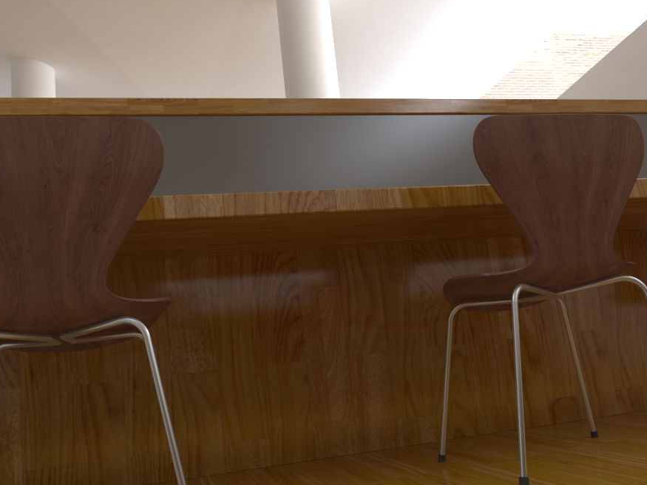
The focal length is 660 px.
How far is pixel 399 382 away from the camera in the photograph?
1.81 meters

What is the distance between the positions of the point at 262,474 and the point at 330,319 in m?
0.44

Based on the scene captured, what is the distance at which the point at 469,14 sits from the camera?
5732 millimetres

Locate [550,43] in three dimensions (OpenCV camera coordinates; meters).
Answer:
(1.79, -1.57, 5.14)

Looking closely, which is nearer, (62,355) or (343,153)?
(62,355)

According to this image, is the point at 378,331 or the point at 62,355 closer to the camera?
the point at 62,355

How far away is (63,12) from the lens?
589 cm

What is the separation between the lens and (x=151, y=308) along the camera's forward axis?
114 cm

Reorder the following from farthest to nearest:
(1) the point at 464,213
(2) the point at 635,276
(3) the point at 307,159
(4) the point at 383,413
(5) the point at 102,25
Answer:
(5) the point at 102,25 > (2) the point at 635,276 > (3) the point at 307,159 > (4) the point at 383,413 > (1) the point at 464,213

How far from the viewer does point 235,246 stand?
1650mm

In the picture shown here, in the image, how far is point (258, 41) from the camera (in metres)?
6.28

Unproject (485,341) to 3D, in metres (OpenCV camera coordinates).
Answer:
(0.47, 0.29, 1.89)

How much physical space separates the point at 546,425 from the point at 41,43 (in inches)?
248

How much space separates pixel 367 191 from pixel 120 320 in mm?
587

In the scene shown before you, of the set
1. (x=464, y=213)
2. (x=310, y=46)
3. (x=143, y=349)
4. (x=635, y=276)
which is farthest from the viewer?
(x=310, y=46)

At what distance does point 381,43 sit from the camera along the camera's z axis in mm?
6263

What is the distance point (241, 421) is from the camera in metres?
1.69

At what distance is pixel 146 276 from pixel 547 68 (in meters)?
4.40

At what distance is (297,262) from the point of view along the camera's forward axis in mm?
1807

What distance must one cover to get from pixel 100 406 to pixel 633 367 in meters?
1.54

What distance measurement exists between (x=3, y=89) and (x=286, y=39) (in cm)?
444

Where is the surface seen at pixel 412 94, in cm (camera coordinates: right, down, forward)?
(100, -166, 735)

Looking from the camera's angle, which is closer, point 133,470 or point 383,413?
point 133,470
